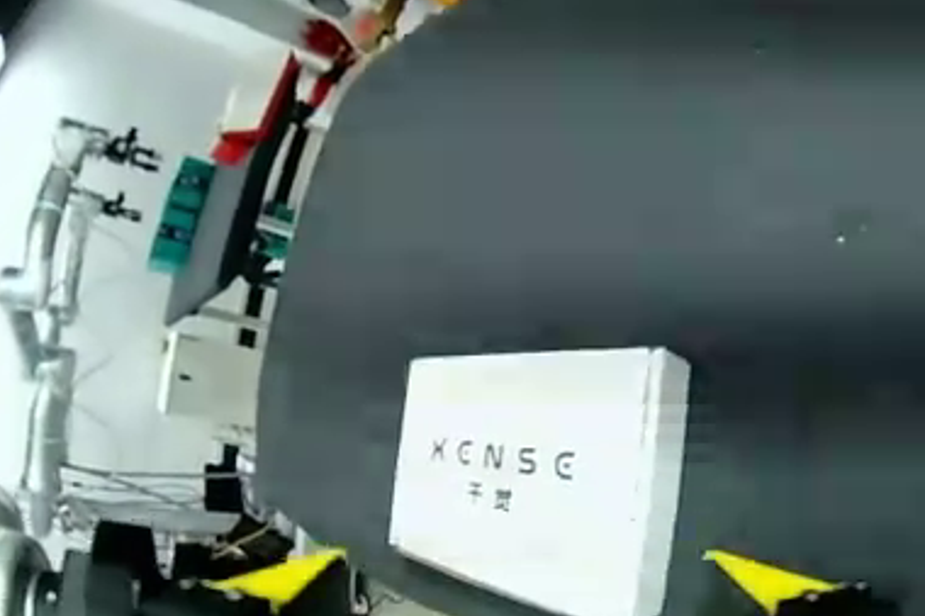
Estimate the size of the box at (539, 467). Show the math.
Physical size ≈ 15.0 cm
Endpoints: (523, 602), (553, 350)
Size in the image = √((553 − 523)² + (602 − 350)²) = 254 px
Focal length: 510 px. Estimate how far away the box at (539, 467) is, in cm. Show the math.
Depth = focal length × physical size / size in the image = 510 × 15.0 / 254 = 30.1 cm
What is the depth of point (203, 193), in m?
1.775
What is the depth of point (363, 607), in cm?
168.4
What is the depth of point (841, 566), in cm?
19.6
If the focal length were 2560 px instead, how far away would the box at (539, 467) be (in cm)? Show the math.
Depth = focal length × physical size / size in the image = 2560 × 15.0 / 254 = 151.2 cm
